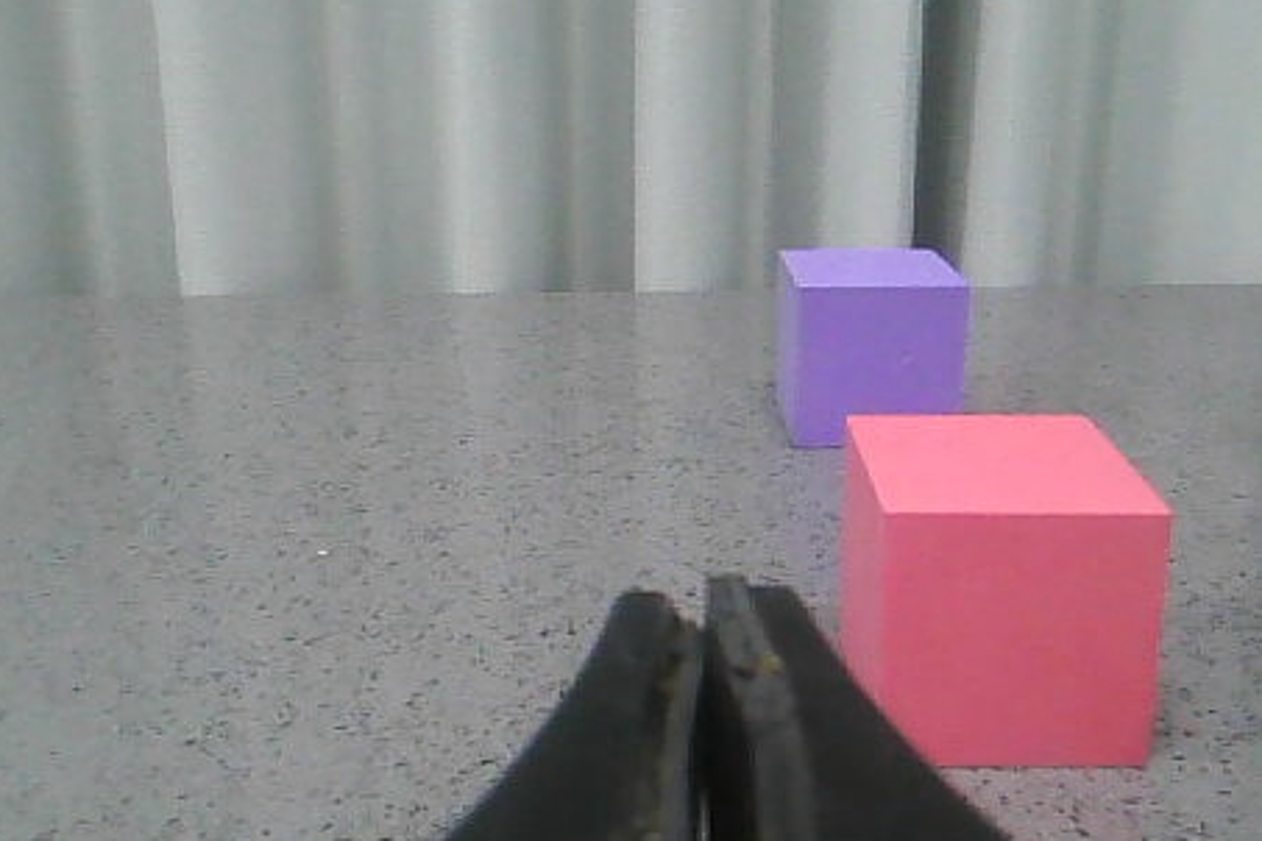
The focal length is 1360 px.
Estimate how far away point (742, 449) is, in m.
0.491
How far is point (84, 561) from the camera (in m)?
0.402
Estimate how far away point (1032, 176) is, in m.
0.720
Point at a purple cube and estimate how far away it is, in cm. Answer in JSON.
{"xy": [873, 321], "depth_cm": 47.9}
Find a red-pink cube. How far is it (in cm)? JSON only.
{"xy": [1009, 541], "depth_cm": 28.5}
